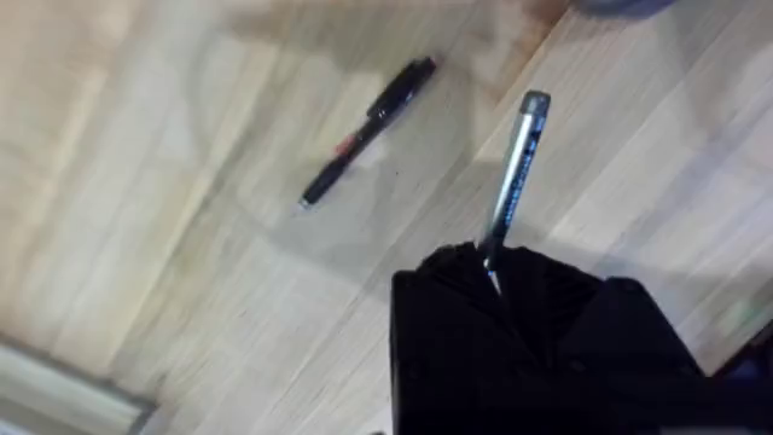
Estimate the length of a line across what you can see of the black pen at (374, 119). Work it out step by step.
Real span ≈ 13.5 cm
Endpoints: (300, 205), (429, 58)
Span in the image = √((429 − 300)² + (205 − 58)²) = 196 px
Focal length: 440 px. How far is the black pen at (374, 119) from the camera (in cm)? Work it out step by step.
Depth = focal length × real span / span in the image = 440 × 13.5 / 196 = 30.3 cm
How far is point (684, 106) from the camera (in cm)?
30.0
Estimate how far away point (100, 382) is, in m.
0.38
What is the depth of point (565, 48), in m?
0.29
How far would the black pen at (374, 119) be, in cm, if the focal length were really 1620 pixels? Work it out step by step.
Depth = focal length × real span / span in the image = 1620 × 13.5 / 196 = 111.6 cm
